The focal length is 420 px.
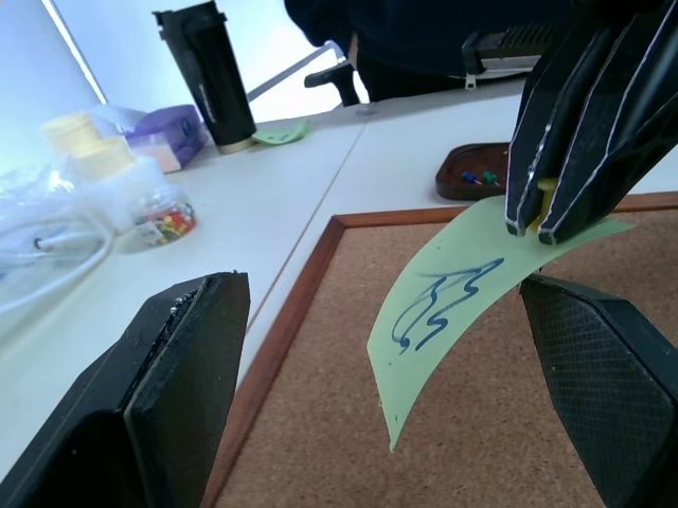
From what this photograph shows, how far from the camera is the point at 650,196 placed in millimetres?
272

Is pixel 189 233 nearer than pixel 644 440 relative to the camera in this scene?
No

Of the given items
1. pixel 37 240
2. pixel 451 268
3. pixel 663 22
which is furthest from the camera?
pixel 37 240

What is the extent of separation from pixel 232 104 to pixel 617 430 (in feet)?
2.02

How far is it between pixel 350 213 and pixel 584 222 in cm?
29.3

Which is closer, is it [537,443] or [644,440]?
[644,440]

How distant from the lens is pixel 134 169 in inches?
17.87

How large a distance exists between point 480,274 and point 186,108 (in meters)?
0.65

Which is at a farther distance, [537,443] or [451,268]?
[537,443]

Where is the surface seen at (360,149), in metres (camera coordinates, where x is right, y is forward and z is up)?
(0.028, 0.505, 0.129)

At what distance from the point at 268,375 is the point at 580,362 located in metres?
0.18

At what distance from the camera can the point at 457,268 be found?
0.11m

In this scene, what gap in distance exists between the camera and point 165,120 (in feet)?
1.98

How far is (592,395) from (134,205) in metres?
0.45

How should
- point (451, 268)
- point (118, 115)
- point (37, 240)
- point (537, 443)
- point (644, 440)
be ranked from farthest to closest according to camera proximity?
point (118, 115) > point (37, 240) > point (537, 443) > point (451, 268) > point (644, 440)

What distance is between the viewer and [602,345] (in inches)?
2.72

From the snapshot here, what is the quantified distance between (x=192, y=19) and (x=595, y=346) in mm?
600

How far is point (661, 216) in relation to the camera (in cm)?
25.7

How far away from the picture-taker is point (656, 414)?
0.06 meters

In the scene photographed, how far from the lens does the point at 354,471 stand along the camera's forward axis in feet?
0.57

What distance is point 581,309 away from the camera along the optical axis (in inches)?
2.99

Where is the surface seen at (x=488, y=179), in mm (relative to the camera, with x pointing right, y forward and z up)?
(124, 341, 63)

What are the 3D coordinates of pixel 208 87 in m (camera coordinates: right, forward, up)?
(-0.178, 0.571, 0.233)
